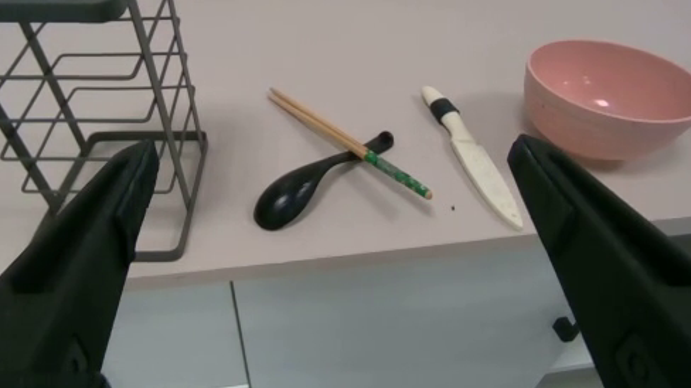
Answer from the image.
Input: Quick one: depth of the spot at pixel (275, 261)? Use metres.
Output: 0.348 metres
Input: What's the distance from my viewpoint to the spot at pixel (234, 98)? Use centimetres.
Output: 50.6 centimetres
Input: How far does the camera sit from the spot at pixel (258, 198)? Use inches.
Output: 15.5 inches
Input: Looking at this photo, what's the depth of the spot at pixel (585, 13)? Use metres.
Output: 0.738 metres
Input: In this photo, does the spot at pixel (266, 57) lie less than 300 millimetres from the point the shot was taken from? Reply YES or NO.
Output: NO
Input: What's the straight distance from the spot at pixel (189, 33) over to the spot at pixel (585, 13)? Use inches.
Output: 23.8 inches
